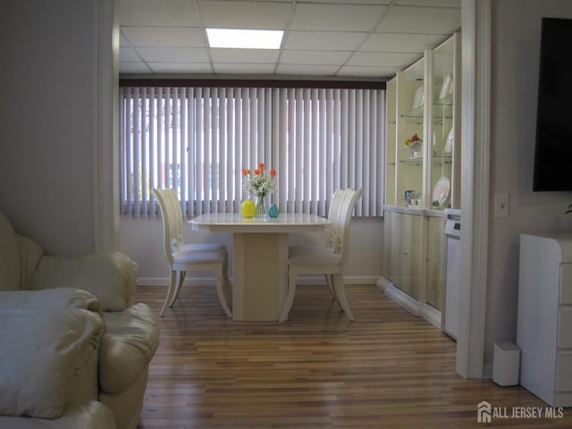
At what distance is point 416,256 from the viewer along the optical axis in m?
4.42

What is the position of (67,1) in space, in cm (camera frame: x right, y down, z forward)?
(-112, -109, 250)

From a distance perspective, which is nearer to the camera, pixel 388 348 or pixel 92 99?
pixel 92 99

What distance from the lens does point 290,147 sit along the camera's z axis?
18.5ft

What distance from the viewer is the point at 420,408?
2383 mm

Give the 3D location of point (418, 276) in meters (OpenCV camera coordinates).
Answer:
(1.18, 0.55, 4.35)

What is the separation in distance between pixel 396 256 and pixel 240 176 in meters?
1.94

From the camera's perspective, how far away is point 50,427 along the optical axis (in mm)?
1229

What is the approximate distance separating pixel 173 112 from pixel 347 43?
86.8 inches

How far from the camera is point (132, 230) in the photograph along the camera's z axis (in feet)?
18.2

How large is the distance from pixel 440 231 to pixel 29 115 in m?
2.98

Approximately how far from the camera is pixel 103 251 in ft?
8.24

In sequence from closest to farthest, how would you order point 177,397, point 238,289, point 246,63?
point 177,397, point 238,289, point 246,63

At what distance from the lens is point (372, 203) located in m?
5.70

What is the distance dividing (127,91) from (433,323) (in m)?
4.03

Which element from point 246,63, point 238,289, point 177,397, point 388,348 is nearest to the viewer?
point 177,397

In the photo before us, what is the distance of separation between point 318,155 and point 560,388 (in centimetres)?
374

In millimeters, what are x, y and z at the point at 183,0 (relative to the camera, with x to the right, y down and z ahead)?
(-703, -1470, 3361)

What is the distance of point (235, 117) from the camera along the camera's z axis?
18.3 ft

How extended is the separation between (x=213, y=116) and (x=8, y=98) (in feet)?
10.3

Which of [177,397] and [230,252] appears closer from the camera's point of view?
[177,397]

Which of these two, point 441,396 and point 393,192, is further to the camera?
point 393,192

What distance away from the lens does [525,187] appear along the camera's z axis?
2711 mm
